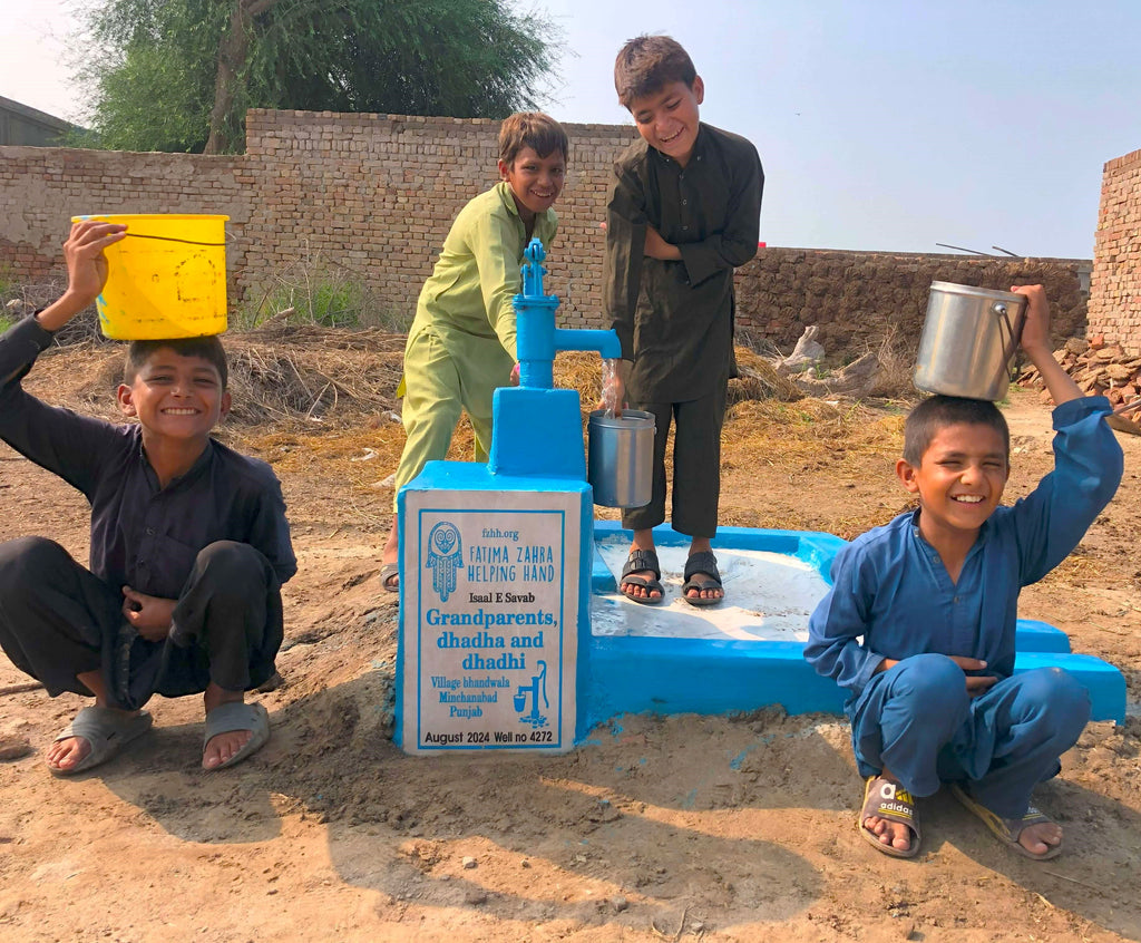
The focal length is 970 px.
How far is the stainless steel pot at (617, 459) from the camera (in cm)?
257.0
